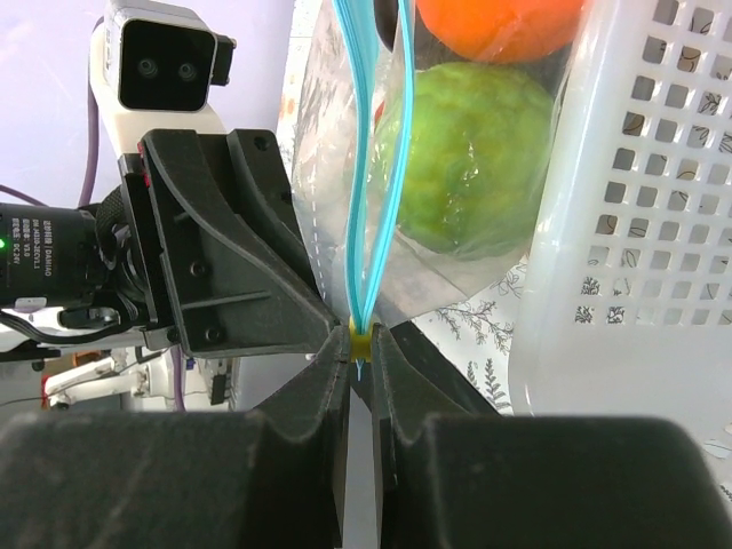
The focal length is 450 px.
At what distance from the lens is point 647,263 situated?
157 millimetres

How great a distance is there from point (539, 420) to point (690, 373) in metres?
0.183

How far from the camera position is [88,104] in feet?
1.793

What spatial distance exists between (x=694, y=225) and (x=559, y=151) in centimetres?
6.0

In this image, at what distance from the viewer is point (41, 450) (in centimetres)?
3.2

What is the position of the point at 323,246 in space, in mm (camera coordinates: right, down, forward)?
(-14, -11, 150)

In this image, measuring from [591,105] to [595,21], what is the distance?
0.024m

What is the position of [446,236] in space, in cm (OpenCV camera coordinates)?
(3.0, -1.6, 16.8)

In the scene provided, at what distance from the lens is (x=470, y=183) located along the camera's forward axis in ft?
0.527

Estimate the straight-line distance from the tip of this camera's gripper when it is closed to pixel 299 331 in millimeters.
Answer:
24

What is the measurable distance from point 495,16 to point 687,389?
159 millimetres

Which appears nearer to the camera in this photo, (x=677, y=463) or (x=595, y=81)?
(x=677, y=463)

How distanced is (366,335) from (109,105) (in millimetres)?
157

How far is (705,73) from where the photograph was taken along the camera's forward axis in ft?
0.457

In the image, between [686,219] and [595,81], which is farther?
[686,219]

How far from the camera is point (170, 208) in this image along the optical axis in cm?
17.9

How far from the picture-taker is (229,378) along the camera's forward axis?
3.241ft

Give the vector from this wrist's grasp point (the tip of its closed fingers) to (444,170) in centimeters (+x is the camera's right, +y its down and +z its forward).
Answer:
(2.9, -5.7, 0.9)

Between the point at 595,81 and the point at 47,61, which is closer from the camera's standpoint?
the point at 595,81

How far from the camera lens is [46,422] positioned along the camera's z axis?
0.034 meters

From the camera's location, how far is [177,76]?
0.208m

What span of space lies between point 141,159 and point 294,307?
96 millimetres

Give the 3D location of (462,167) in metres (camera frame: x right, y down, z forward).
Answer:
(0.034, -0.040, 0.158)

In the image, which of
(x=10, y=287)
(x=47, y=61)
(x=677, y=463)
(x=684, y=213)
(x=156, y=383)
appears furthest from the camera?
(x=156, y=383)

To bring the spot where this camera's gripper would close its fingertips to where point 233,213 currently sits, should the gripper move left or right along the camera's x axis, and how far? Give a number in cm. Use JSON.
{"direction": "left", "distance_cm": 5.0}

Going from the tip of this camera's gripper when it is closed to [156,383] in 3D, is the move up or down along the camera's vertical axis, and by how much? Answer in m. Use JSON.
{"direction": "down", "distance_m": 0.286}

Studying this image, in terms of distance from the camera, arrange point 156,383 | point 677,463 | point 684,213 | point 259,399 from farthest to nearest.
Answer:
point 156,383
point 259,399
point 684,213
point 677,463
